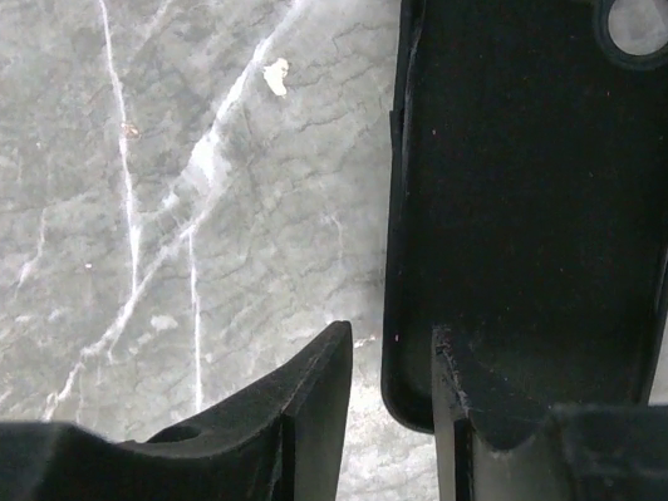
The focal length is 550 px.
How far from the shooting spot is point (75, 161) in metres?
0.181

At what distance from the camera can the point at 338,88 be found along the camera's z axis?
154 millimetres

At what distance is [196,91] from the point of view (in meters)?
0.166

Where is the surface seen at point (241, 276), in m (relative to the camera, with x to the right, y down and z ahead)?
(-0.028, 0.008, 0.175)

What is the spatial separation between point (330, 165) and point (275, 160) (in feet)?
0.055

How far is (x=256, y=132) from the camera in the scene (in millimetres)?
164

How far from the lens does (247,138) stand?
0.165 metres

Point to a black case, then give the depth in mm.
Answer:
[541, 170], 143 mm

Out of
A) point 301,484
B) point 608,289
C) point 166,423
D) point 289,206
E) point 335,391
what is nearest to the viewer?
point 301,484

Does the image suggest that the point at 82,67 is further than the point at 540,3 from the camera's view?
Yes

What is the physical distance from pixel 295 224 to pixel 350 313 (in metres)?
0.032

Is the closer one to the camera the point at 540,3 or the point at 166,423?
the point at 540,3

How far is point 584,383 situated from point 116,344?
0.498ft

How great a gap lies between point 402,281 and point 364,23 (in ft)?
0.237

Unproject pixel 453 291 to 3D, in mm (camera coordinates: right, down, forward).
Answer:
(35, 12, 156)

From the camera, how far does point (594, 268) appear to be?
14.4 cm

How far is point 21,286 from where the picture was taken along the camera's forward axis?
19.8 cm

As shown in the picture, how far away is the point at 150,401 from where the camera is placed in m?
0.195
